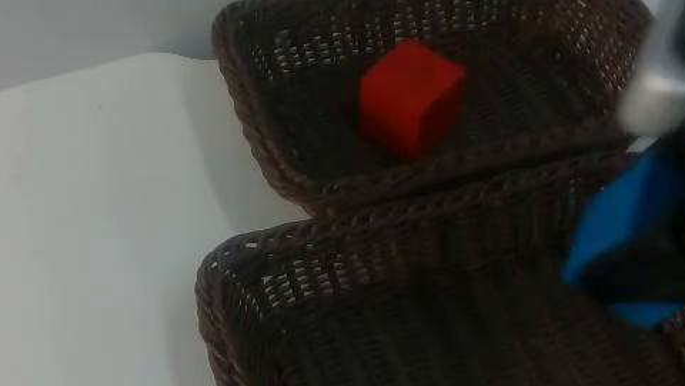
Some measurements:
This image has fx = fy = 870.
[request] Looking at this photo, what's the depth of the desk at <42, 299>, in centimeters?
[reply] 54.9 centimeters
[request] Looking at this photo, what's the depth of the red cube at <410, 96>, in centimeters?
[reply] 55.6 centimeters
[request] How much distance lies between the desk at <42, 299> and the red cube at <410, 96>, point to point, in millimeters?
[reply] 264 millimeters
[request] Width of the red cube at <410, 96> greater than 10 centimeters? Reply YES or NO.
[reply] NO
